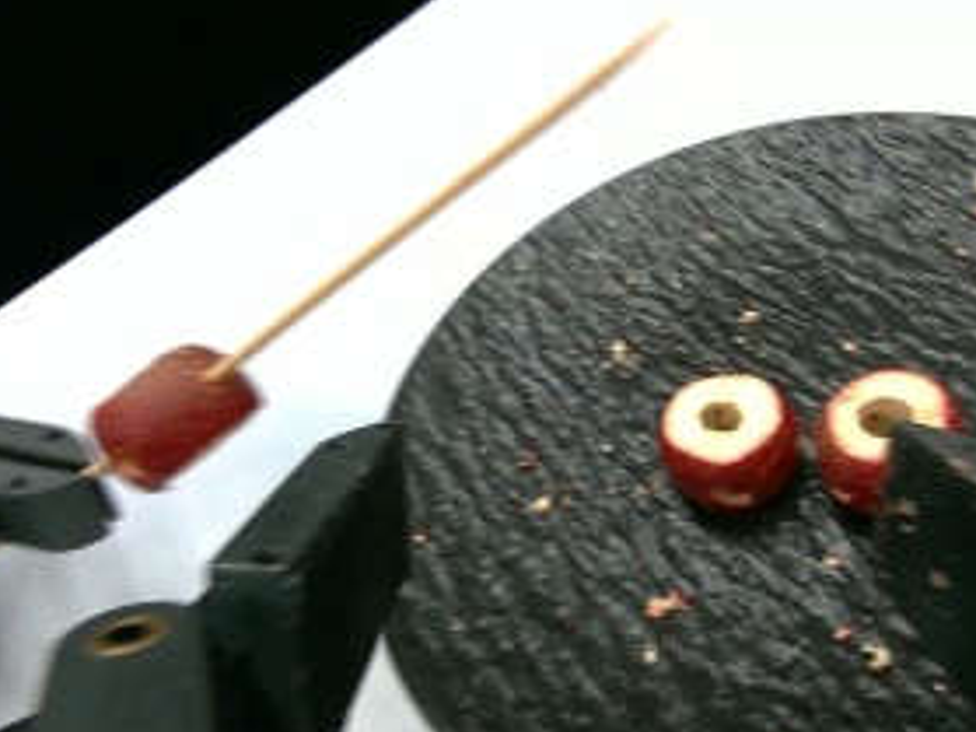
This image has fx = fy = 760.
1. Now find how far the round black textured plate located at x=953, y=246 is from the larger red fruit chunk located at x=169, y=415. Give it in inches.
7.2 inches
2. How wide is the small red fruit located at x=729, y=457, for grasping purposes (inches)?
It measures about 1.2 inches.
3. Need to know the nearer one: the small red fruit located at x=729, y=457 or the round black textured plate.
the small red fruit
